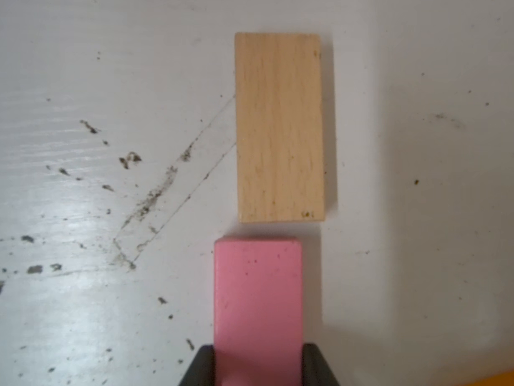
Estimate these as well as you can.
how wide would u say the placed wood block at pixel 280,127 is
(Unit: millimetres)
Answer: 29 millimetres
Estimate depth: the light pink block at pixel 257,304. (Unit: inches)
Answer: 3.5 inches
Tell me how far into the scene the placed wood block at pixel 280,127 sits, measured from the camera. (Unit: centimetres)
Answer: 9.3 centimetres
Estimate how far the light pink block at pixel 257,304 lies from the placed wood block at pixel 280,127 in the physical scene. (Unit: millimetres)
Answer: 54 millimetres
